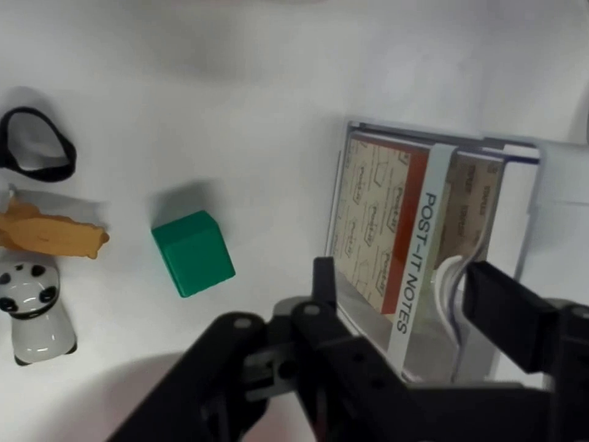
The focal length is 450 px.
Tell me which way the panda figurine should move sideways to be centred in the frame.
right
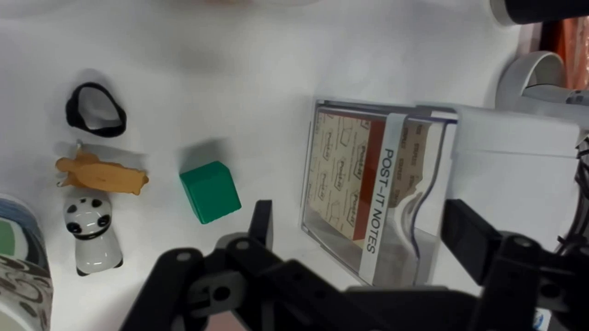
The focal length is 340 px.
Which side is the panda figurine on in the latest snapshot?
left
